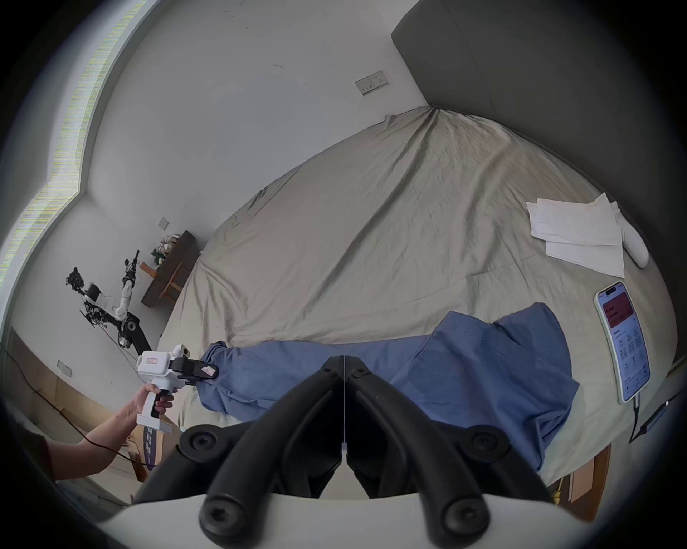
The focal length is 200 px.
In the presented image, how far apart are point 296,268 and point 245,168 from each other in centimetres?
122.3

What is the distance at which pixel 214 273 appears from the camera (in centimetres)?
86.4

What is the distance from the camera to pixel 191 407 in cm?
39.7

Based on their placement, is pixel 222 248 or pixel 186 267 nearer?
pixel 222 248

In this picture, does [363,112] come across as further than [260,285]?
Yes

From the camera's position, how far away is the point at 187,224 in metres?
1.586

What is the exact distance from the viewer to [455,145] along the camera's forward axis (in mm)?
455

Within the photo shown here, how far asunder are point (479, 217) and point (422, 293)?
17.3 centimetres

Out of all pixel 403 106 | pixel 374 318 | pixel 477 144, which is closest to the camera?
pixel 374 318

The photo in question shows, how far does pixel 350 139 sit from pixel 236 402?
130.5cm

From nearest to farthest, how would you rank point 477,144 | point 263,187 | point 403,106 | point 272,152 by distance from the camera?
1. point 477,144
2. point 403,106
3. point 272,152
4. point 263,187

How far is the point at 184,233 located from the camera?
5.290ft

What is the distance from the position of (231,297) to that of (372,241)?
494 mm

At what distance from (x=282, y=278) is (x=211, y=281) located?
58.3 cm

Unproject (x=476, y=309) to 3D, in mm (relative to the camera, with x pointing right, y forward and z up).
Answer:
(166, 218, -44)

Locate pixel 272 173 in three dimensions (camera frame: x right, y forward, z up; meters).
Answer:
(-0.509, 1.293, 0.731)

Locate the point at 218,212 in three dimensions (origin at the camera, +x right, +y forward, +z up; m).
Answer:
(-1.096, 1.514, 0.552)

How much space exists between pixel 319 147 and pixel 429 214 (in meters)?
1.129

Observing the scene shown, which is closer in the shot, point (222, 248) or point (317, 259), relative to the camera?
point (317, 259)

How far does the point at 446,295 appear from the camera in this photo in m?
0.252

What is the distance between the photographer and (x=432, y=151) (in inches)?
19.36

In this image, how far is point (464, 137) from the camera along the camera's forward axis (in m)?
0.458

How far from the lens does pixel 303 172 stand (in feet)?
3.471
